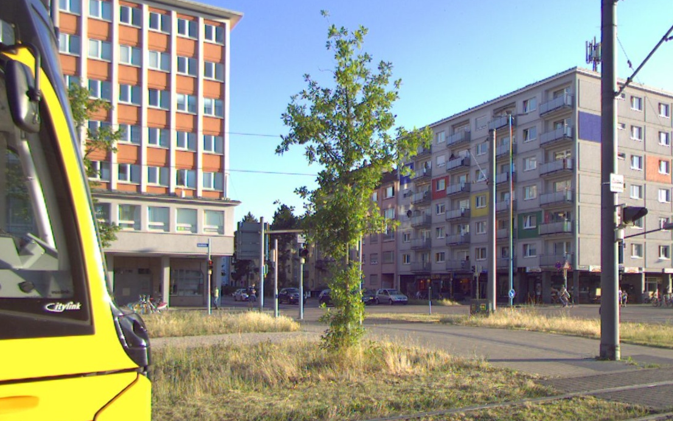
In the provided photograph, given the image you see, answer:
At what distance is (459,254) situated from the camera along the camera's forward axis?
69.3 meters

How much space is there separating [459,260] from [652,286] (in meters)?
21.0

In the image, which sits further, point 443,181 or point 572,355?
point 443,181

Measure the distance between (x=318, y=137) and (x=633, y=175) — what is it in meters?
56.4

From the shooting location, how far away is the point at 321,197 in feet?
32.4

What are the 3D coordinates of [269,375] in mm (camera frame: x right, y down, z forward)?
(-1012, 2417, 9020)

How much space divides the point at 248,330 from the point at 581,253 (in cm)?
4588

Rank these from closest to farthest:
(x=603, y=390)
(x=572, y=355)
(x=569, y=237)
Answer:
(x=603, y=390), (x=572, y=355), (x=569, y=237)

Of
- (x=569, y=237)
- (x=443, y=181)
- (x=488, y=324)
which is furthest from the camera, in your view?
(x=443, y=181)

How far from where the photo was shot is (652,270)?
6264 centimetres

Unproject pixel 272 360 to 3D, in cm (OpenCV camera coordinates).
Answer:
(-100, 229, 938)

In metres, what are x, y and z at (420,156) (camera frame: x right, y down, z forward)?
(10.99, -6.59, 77.49)

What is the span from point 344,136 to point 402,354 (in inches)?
155

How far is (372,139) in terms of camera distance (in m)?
11.1

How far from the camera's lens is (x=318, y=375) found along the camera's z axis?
354 inches

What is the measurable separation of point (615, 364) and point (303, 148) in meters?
6.57

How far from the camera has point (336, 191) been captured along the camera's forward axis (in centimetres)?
1031

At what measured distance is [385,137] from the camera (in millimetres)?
10122

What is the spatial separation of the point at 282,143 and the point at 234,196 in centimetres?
3916

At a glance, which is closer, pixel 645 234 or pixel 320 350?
pixel 320 350

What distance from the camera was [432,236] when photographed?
7304 centimetres

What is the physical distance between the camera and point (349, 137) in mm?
9988

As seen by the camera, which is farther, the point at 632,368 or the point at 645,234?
the point at 645,234
